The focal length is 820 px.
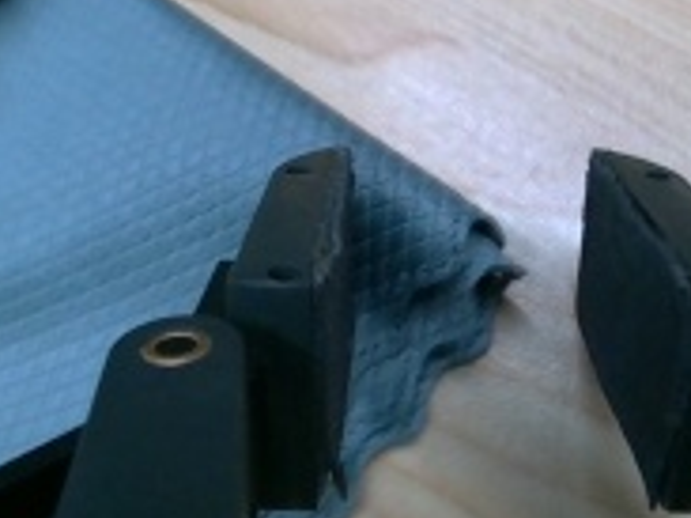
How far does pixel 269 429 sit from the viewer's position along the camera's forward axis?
0.239 ft

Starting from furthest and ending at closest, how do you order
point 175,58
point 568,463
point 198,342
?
point 175,58, point 568,463, point 198,342

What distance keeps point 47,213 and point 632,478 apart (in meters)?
0.09

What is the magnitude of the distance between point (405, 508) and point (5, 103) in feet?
0.30

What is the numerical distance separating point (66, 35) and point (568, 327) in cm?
9.5

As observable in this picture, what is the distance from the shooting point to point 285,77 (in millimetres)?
122

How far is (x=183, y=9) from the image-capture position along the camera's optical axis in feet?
0.46

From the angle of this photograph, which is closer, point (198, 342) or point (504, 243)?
point (198, 342)

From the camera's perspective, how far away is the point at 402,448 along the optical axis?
10.9cm

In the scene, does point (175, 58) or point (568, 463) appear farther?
point (175, 58)

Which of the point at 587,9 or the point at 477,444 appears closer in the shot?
the point at 477,444

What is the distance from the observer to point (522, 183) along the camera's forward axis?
11.9cm

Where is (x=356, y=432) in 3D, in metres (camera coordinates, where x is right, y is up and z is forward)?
(0.002, -0.023, 0.110)

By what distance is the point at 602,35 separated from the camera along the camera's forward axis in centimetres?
12.5

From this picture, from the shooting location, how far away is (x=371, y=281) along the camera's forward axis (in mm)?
101

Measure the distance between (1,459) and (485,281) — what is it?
65 mm

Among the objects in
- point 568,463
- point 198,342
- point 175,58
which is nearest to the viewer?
point 198,342

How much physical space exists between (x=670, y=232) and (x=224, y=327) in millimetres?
41

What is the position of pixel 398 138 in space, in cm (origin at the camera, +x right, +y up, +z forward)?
(0.8, 1.9, 12.6)

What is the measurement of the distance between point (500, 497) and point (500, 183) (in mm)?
44

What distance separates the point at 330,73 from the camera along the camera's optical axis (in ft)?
0.44

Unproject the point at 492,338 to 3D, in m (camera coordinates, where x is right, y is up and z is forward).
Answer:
(0.020, -0.011, 0.112)

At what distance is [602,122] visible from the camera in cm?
12.0
